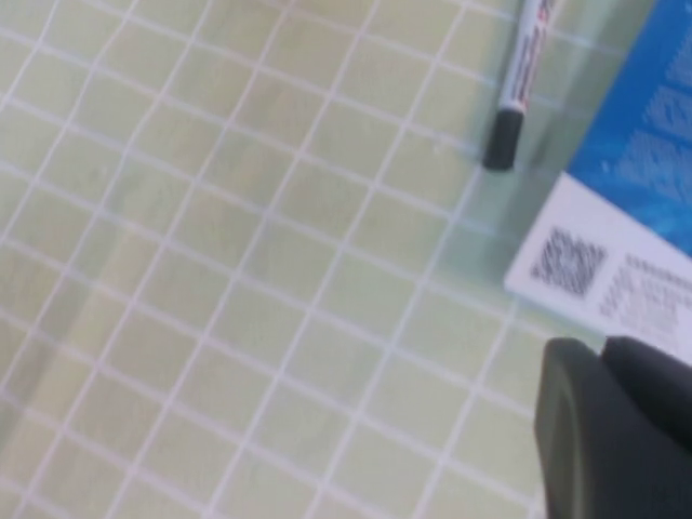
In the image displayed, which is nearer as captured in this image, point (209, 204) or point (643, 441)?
point (643, 441)

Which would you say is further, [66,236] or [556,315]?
[66,236]

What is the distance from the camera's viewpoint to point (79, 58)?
0.42 meters

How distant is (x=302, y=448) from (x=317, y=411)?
20 mm

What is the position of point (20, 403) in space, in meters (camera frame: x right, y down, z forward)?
(-0.180, 0.078, 0.375)

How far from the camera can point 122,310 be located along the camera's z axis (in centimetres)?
37.6

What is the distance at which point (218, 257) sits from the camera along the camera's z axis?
0.37 meters

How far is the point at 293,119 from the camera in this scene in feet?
1.26

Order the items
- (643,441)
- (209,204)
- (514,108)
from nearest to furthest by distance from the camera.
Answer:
(643,441), (514,108), (209,204)

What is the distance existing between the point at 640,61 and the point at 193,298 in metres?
0.26

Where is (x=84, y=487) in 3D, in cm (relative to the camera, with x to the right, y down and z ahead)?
(-13.7, 12.0, 35.8)

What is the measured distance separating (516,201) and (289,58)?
159 mm

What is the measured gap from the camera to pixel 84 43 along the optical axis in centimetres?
41.9

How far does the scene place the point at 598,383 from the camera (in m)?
0.09

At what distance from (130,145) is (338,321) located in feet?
0.56

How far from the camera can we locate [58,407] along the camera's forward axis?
37.0 centimetres

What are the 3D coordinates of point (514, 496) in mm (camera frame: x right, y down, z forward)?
(86, 112, 319)

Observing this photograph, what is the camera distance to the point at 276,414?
348 millimetres

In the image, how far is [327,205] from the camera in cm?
36.8

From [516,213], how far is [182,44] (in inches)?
8.94

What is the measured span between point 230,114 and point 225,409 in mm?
172

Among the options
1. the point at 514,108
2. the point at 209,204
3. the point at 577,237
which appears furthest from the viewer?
the point at 209,204

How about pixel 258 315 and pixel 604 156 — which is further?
pixel 258 315
